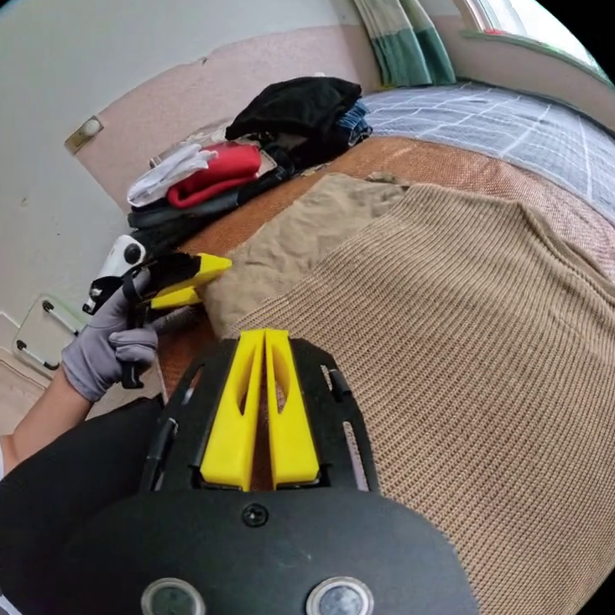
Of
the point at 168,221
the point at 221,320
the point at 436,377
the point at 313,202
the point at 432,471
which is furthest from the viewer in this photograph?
the point at 168,221

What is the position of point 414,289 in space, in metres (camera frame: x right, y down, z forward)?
(0.113, -0.020, 0.241)

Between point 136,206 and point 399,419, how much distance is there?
0.65 meters

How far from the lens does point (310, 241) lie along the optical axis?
13.31 inches

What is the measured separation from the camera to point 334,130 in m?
0.57

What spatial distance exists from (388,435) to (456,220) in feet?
0.98

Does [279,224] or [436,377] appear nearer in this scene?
[436,377]

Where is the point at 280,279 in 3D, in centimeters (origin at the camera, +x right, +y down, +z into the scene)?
(-3.4, -3.6, 30.4)

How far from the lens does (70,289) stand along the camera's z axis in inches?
44.40

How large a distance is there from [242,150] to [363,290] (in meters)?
0.56

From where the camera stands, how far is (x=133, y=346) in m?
0.24

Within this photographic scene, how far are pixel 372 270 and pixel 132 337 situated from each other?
0.30 meters

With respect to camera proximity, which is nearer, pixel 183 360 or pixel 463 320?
pixel 463 320

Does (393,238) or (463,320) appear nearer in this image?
(463,320)

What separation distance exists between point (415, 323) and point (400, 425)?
3.94 inches

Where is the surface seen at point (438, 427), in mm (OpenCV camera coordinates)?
(108, 90, 159)

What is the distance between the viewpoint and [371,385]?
196 millimetres

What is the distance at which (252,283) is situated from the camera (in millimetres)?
301

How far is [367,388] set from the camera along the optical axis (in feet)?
0.64

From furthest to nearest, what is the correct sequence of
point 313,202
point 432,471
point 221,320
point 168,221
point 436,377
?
1. point 168,221
2. point 313,202
3. point 221,320
4. point 436,377
5. point 432,471

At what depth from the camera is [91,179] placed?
0.93 metres

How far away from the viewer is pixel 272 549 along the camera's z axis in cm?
3.3

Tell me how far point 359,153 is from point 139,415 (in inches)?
31.39
